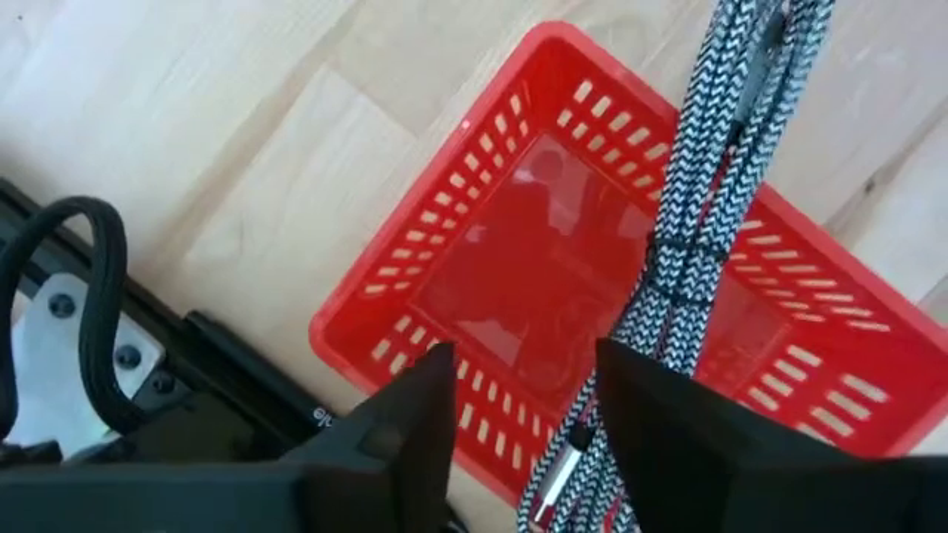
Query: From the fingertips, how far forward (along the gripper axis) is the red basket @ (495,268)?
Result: 7.7 centimetres
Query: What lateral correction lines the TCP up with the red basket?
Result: 0.4 centimetres left
